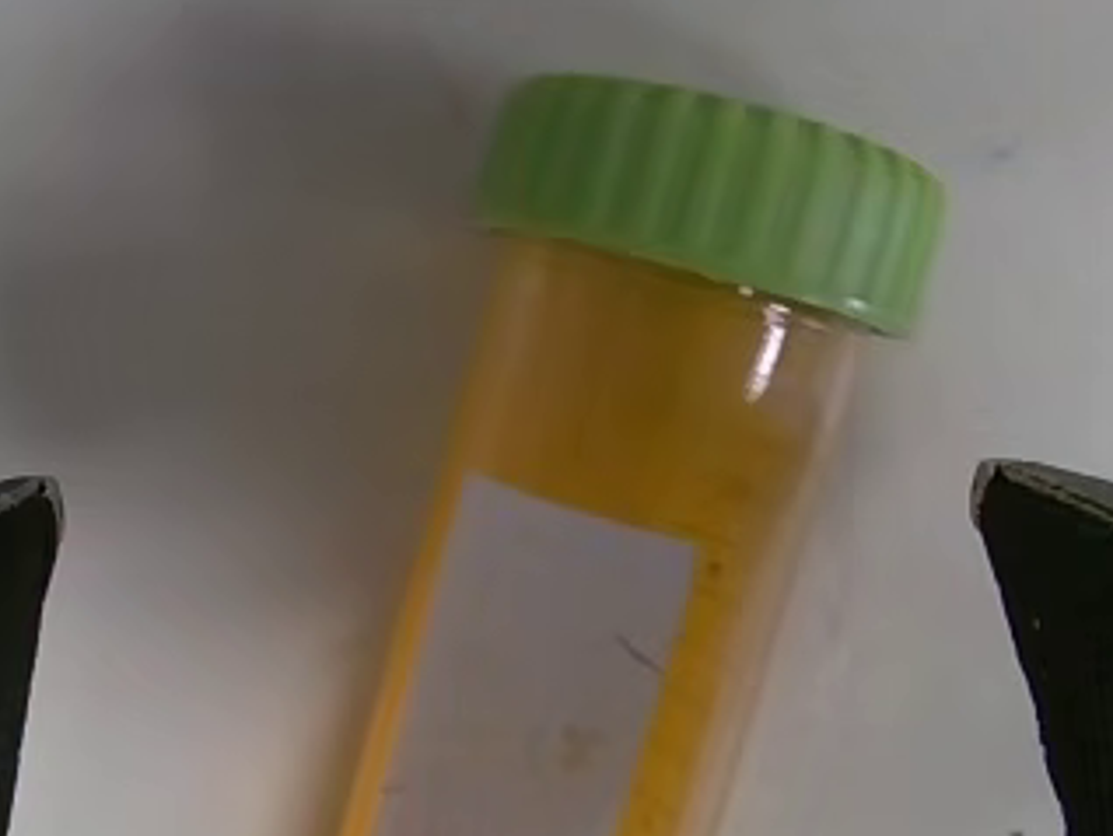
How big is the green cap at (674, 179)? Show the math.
Real size ~ 3.4 cm
Opposite edges: (498, 132), (934, 249)
Apparent size = sqrt((934 - 498)**2 + (249 - 132)**2) = 451 px
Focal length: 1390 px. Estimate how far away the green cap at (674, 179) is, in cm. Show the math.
Distance = focal length * real size / apparent size = 1390 * 3.4 / 451 = 10.5 cm
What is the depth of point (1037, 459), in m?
0.114
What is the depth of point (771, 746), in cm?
11.9
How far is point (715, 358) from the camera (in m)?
0.101
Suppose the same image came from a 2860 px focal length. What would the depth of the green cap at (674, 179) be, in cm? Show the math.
Distance = focal length * real size / apparent size = 2860 * 3.4 / 451 = 21.6 cm
